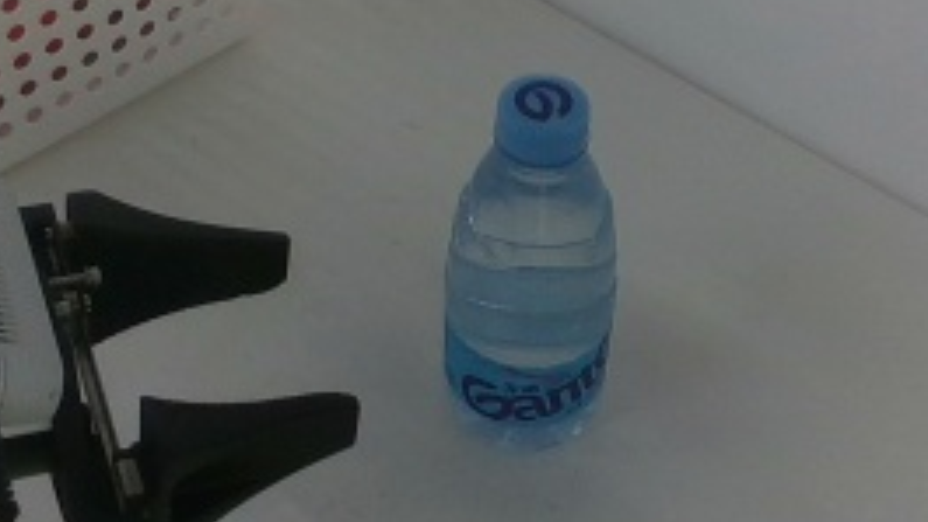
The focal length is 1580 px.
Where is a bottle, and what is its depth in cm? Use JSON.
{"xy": [534, 261], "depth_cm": 55.0}
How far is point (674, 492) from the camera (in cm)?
61.7
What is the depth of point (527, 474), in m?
0.62
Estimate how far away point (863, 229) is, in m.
0.72
